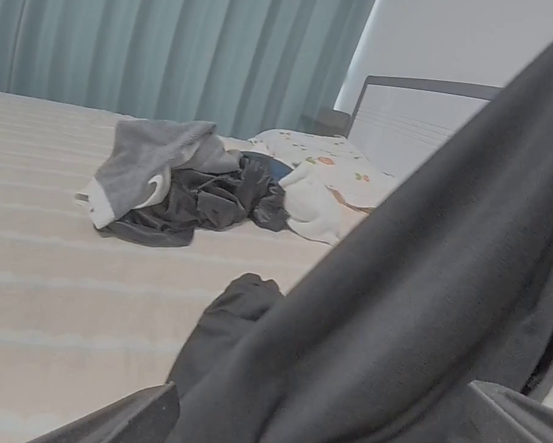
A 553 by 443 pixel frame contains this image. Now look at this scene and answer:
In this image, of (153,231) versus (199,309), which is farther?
(153,231)

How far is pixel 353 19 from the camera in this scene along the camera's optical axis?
59.81 inches

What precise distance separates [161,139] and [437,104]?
2.744ft

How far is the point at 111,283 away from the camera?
0.30 m

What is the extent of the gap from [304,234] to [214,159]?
0.662 feet

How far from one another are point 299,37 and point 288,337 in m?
1.74

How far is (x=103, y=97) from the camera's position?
1.44m

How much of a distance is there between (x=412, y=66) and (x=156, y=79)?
118.4cm

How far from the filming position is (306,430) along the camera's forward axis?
142mm

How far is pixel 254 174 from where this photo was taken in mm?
533

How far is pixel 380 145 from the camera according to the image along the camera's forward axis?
1149 mm

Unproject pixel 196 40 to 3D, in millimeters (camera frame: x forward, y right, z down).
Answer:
(1423, -409, -883)

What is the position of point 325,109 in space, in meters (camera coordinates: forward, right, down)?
(1.688, 0.264, -0.623)

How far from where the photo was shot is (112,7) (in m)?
1.26

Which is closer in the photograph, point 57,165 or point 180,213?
point 180,213

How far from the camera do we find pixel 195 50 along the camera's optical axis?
1446 mm

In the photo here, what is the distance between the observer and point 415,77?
104.8cm

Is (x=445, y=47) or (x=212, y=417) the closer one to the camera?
(x=212, y=417)

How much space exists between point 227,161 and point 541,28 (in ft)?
2.79

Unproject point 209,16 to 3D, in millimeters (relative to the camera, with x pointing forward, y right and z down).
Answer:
(1384, -350, -996)

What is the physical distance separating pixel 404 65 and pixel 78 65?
1.51 metres

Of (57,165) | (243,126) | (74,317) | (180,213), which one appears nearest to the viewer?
(74,317)

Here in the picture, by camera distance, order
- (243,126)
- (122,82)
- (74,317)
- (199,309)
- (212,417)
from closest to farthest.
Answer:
1. (212,417)
2. (74,317)
3. (199,309)
4. (122,82)
5. (243,126)
